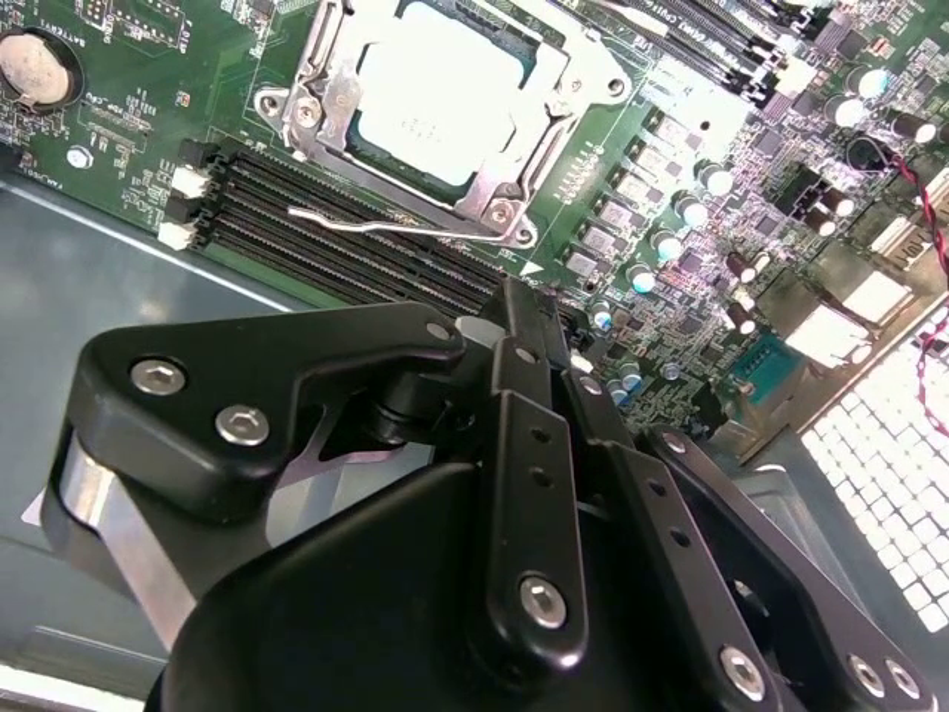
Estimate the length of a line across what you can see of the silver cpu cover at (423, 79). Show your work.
Real span ≈ 8.3 cm
Endpoints: (313, 25), (562, 148)
Apparent span = √((562 − 313)² + (148 − 25)²) = 278 px
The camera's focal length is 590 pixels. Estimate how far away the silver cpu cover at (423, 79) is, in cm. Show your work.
Distance = focal length × real span / apparent span = 590 × 8.3 / 278 = 17.6 cm
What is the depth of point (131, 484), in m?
0.069
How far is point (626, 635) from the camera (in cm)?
7.3
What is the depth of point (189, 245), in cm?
19.8
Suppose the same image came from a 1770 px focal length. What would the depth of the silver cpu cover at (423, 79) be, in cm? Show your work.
Distance = focal length × real span / apparent span = 1770 × 8.3 / 278 = 52.8 cm
